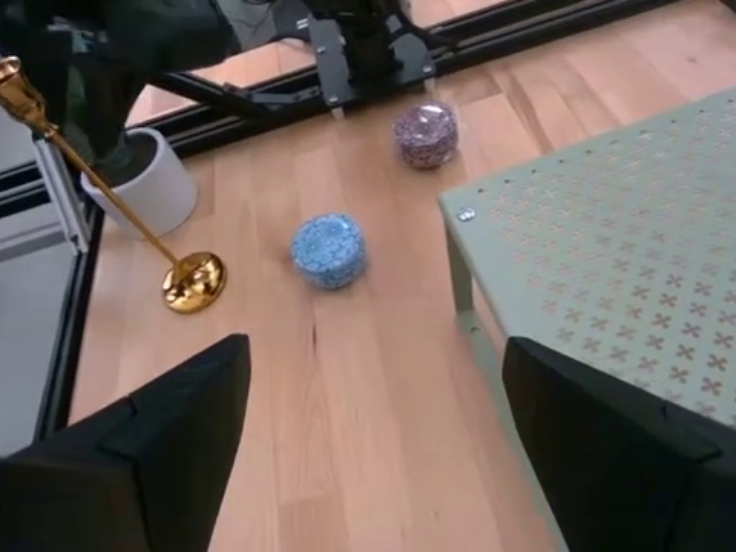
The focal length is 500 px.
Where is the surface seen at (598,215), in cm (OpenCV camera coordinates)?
(11.9, -3.1, 26.4)

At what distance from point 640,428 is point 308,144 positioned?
1.715 ft

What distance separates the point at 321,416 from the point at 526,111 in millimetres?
361

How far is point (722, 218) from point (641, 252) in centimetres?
4.2

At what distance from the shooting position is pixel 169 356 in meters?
0.435

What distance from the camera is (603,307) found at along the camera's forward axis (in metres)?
0.236

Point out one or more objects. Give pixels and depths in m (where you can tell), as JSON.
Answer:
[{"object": "white cup", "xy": [151, 178], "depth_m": 0.474}, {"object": "gold candle stick holder", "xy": [95, 177]}]

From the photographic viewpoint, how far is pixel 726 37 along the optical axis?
506mm

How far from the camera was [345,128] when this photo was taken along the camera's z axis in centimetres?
55.5

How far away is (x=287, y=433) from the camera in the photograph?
0.375m

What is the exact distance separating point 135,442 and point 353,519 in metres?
0.309

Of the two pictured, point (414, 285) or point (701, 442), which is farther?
point (414, 285)

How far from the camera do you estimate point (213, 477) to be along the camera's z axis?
8.3 centimetres

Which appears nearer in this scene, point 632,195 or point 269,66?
point 632,195

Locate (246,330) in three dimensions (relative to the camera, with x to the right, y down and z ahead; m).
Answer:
(-0.108, 0.048, 0.434)

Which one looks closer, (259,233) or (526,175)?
(526,175)

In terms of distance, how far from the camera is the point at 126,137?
49.1 centimetres

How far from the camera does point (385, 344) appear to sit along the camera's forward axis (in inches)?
15.73
